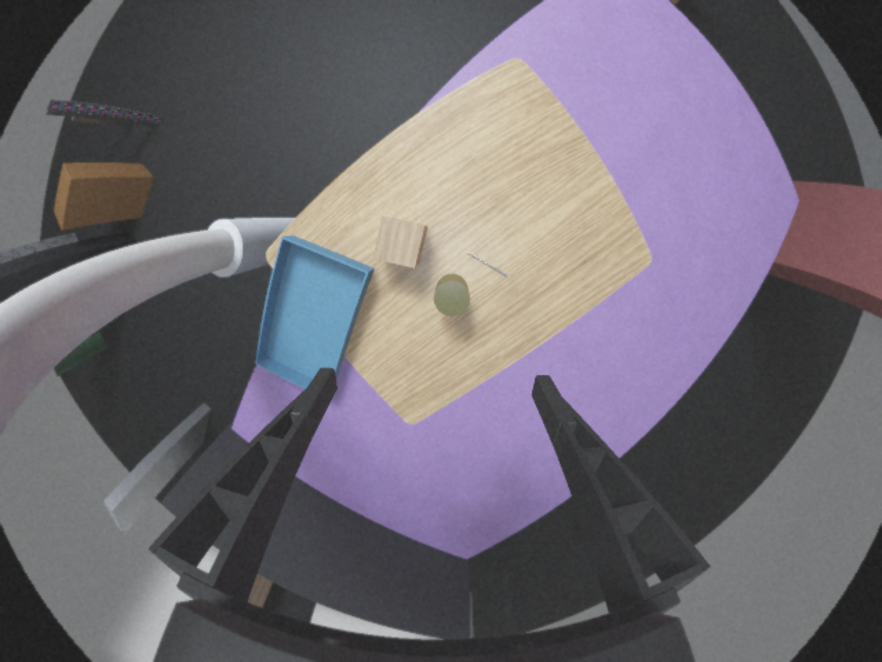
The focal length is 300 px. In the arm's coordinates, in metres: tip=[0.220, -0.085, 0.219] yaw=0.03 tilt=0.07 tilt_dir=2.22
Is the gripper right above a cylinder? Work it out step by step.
Cylinder: at (452, 295)
Going straight down, the gripper lands at: (444, 298)
Gap right in the image: about 0.009 m
Gap up in the image: about 0.004 m
Image right, in the arm's axes = (cos(yaw), sin(yaw)) = (cos(0.03), sin(0.03)) = (1.000, 0.030)
Image up, in the arm's axes = (-sin(yaw), cos(yaw)) = (-0.030, 1.000)
Move = gap right * image right + gap up * image up = 0.009 * (1.000, 0.030) + 0.004 * (-0.030, 1.000) = (0.009, 0.004) m
New position = tip + move = (0.220, -0.085) + (0.009, 0.004) = (0.229, -0.081) m
Distance to move = sqrt(0.009^2 + 0.004^2) = 0.010 m
Lined up (within 0.02 m)? 0.010 < 0.02, so yes
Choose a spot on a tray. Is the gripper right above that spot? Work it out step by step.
Tray: at (309, 309)
Going straight down, the gripper lands at: (444, 298)
Gap right in the image: about -0.194 m
Gap up in the image: about -0.034 m
Image right, in the arm's axes = (cos(yaw), sin(yaw)) = (cos(0.03), sin(0.03)) = (1.000, 0.030)
Image up, in the arm's axes = (-sin(yaw), cos(yaw)) = (-0.030, 1.000)
Move = gap right * image right + gap up * image up = -0.194 * (1.000, 0.030) + (-0.034) * (-0.030, 1.000) = (-0.193, -0.040) m
New position = tip + move = (0.220, -0.085) + (-0.193, -0.040) = (0.027, -0.125) m
Distance to move = sqrt((-0.193)^2 + (-0.040)^2) = 0.197 m
Lined up (within 0.02 m)? 0.197 >= 0.02, so no
